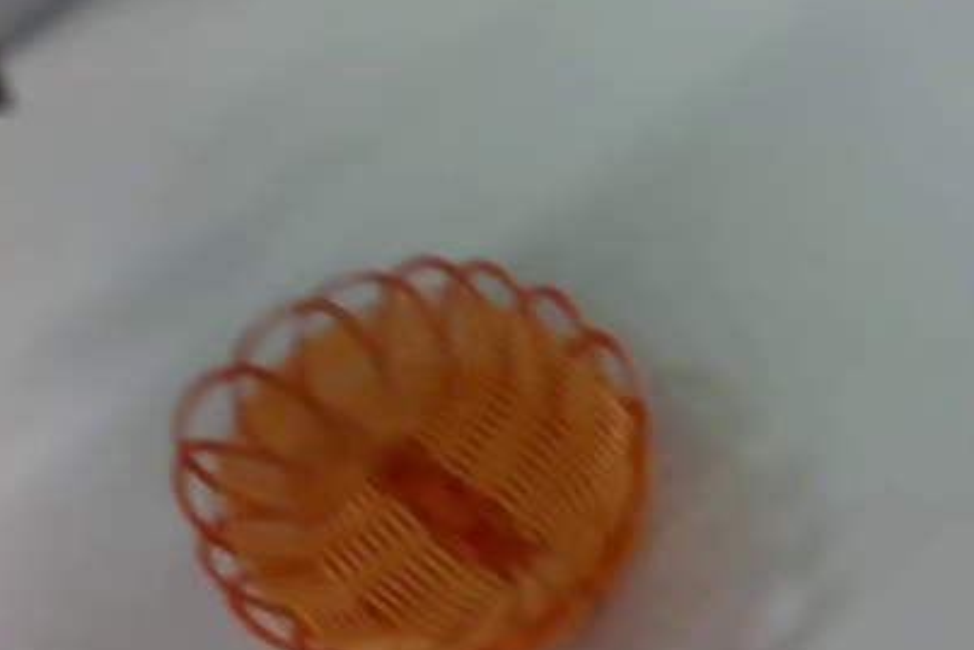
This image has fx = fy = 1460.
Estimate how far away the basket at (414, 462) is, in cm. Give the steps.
Real size ≈ 15.5 cm
Opposite edges: (207, 567), (635, 377)
Apparent size = √((635 - 207)² + (567 - 377)²) = 468 px
Depth = focal length × real size / apparent size = 1460 × 15.5 / 468 = 48.4 cm
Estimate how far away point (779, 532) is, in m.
0.402
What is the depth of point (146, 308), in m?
0.600
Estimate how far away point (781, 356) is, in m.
0.442
